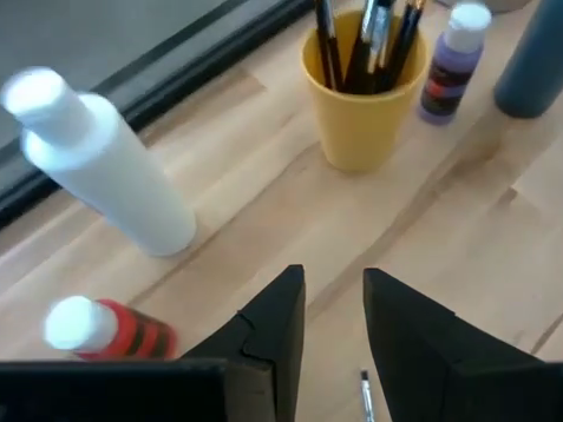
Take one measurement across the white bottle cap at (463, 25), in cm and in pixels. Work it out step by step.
Actual size ≈ 2.4 cm
Edge pixels: (450, 21), (484, 33)
Size in pixels = √((484 - 450)² + (33 - 21)²) = 36 px
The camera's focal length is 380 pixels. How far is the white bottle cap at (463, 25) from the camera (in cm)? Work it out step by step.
Depth = focal length × actual size / size in pixels = 380 × 2.4 / 36 = 25.3 cm
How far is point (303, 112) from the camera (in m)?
0.357
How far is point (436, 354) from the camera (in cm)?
6.2
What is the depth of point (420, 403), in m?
0.069
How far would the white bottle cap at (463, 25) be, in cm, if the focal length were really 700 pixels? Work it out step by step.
Depth = focal length × actual size / size in pixels = 700 × 2.4 / 36 = 46.7 cm
